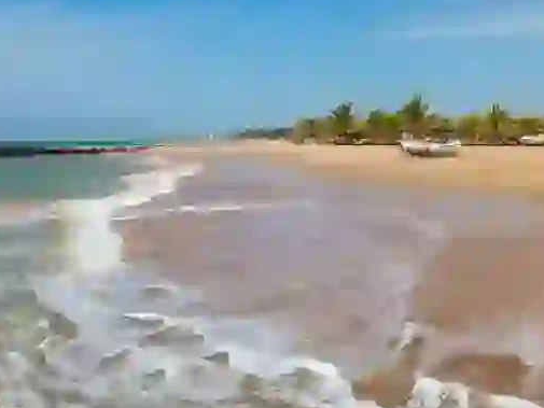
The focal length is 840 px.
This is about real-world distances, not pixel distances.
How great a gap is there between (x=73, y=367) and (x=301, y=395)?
2251mm

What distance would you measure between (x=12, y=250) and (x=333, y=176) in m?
21.1

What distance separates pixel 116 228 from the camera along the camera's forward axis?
17.9 metres

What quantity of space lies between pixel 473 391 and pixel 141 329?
12.6 ft

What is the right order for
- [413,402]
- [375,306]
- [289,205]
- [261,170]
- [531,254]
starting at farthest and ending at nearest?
1. [261,170]
2. [289,205]
3. [531,254]
4. [375,306]
5. [413,402]

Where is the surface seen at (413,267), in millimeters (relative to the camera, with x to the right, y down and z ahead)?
(1755, 793, 10332)

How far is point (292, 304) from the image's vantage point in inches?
354

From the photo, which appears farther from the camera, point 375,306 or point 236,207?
point 236,207

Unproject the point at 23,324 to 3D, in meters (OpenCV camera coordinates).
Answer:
(-2.49, 1.22, 9.08)

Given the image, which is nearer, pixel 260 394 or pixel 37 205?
pixel 260 394

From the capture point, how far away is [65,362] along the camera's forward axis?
7471 mm

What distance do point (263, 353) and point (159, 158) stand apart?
7026 cm

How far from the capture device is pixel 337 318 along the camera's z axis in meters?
8.13

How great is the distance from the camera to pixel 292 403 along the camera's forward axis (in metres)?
5.86

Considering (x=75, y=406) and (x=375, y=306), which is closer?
(x=75, y=406)

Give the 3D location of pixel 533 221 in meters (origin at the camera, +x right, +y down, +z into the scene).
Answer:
(4.41, 0.30, 13.72)

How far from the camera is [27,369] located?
7288 millimetres

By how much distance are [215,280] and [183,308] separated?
5.13 feet

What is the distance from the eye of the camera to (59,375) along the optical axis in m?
7.09

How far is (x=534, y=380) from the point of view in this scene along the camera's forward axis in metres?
5.70

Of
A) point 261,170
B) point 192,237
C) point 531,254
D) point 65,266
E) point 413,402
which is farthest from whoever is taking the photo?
point 261,170

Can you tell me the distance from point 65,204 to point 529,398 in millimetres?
21715

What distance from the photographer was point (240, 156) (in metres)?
70.0
